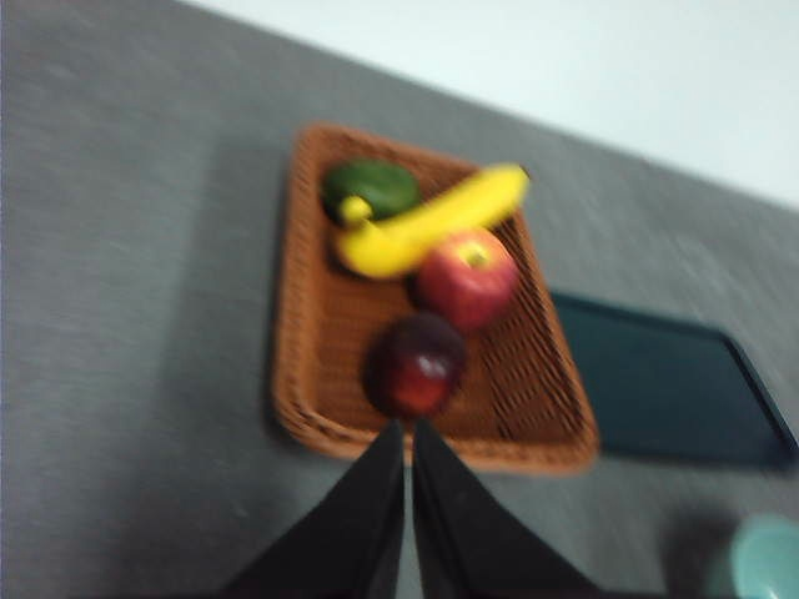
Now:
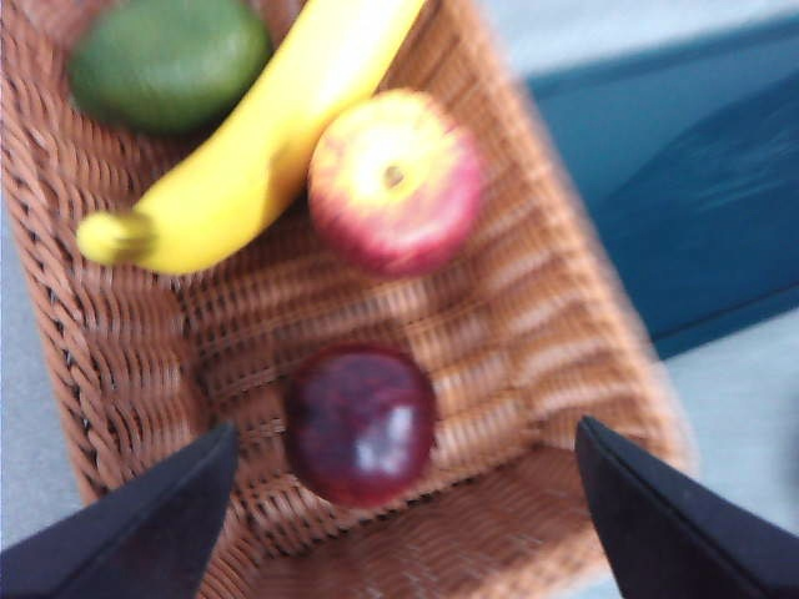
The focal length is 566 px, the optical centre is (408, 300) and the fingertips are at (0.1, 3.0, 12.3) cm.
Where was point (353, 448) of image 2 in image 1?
[418, 357]
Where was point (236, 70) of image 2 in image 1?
[402, 202]
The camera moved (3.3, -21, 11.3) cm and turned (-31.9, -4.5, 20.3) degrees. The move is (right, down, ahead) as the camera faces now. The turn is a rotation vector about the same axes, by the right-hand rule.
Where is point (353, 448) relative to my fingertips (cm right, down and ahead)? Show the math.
Same point in image 1: (418, 357)
Lens distortion: small
Corrected for the turn = (418, 357) rotated by (31.9, 4.5, -20.3) degrees = (427, 12)
Disparity in y = 12 - 448 = -436 px
Pixels from centre = 12 - 300 = -288 px
Depth = (focal length * move down - pixels from centre * move ahead) / disparity = (566 * (-21) - (-288) * 11.3) / (-436) = (-11886 - (-3254.4)) / (-436) = -8631.6 / (-436) = 19.8 cm
Right of the camera = (x - centre x) * depth / focal length = (353 - 408) * 19.8 / 566 = -1.9 cm
Down from the camera = (y - centre y) * depth / focal length = (448 - 300) * 19.8 / 566 = 5.2 cm
From the fingertips = (right, down, depth) - fingertips = (-1.9, 5.2, 19.8) - (0.1, 3.0, 12.3) = (-2.0, 2.2, 7.5) cm
Would the fingertips close on that exact spot? no
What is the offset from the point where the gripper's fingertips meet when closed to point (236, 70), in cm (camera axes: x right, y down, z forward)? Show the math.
Same point in image 1: (402, 202)
Lens distortion: small
Corrected for the turn = (402, 202) rotated by (31.9, 4.5, -20.3) degrees = (339, -193)
Disparity in y = -193 - 70 = -263 px
Pixels from centre = -193 - 300 = -493 px
Depth = (focal length * move down - pixels from centre * move ahead) / disparity = (566 * (-21) - (-493) * 11.3) / (-263) = (-11886 - (-5570.9)) / (-263) = -6315.1 / (-263) = 24.0 cm
Right of the camera = (x - centre x) * depth / focal length = (236 - 408) * 24.0 / 566 = -7.3 cm
Down from the camera = (y - centre y) * depth / focal length = (70 - 300) * 24.0 / 566 = -9.8 cm
From the fingertips = (right, down, depth) - fingertips = (-7.3, -9.8, 24.0) - (0.1, 3.0, 12.3) = (-7.4, -12.8, 11.7) cm
Would the fingertips close on that exact spot? no
